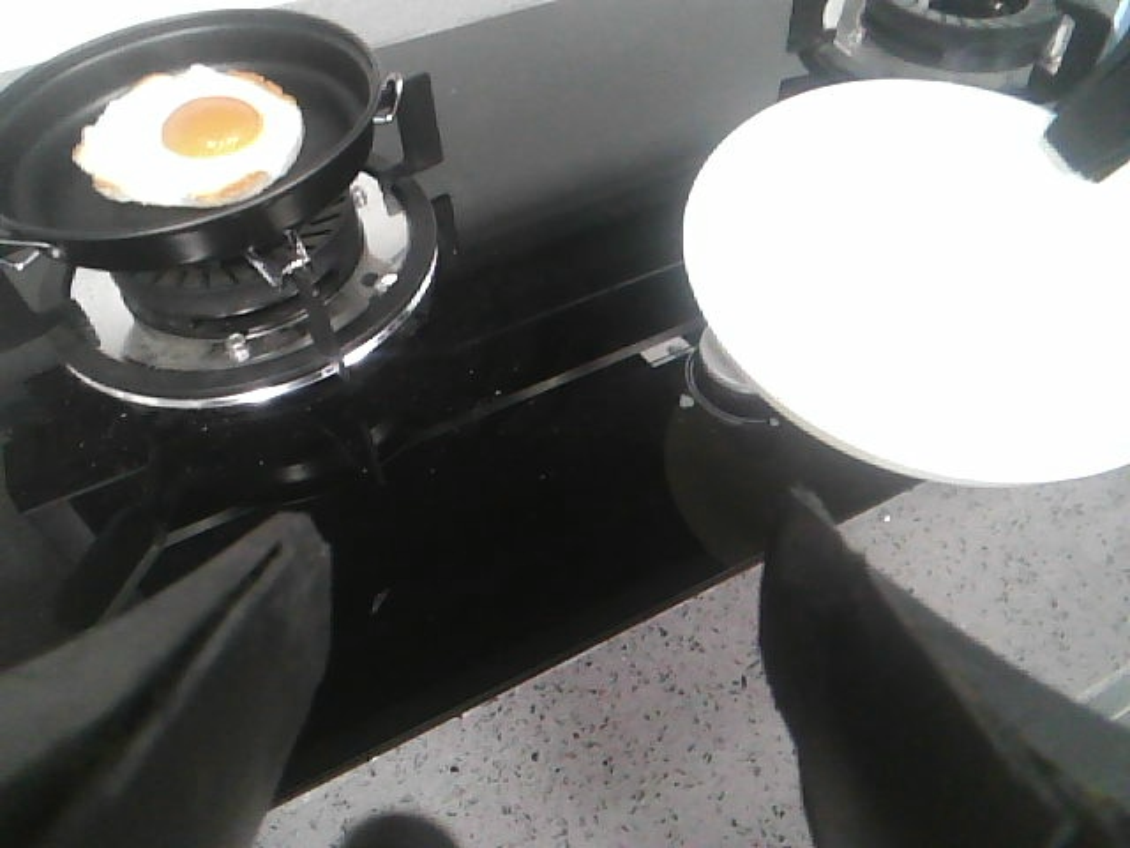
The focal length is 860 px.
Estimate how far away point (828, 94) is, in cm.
34.2
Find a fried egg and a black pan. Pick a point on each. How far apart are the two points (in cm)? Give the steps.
Fried egg: at (198, 136), depth ≈ 35.0 cm
Black pan: at (323, 66), depth ≈ 38.1 cm
Gap in the image plane ≈ 5.8 cm
Depth gap = 38.1 − 35.0 = 3.1 cm
Straight-line distance = √(gap in the image plane² + depth gap²) = √(5.8² + 3.1²) = 6.6 cm
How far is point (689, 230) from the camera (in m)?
0.306
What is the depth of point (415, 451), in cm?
33.4
